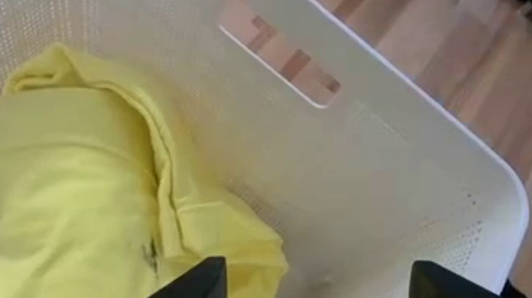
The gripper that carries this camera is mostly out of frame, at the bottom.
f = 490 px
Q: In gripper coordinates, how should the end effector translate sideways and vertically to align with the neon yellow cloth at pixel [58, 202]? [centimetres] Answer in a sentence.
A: The in-plane displacement from the gripper axis to the neon yellow cloth at pixel [58, 202] amounts to 11.5 centimeters left and 2.4 centimeters down.
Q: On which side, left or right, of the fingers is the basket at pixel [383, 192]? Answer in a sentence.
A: With the gripper as reference, the basket at pixel [383, 192] sits to the right.
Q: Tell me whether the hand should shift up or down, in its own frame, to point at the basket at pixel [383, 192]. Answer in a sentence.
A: For pointing at the basket at pixel [383, 192], the required vertical shift in the tool frame is down.
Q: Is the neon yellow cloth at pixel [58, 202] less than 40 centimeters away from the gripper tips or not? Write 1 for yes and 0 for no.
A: 1
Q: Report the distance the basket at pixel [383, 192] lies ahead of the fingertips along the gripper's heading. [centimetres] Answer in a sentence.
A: Moving straight along its axis, the tool tip reaches the level of the basket at pixel [383, 192] after 18.0 centimeters.
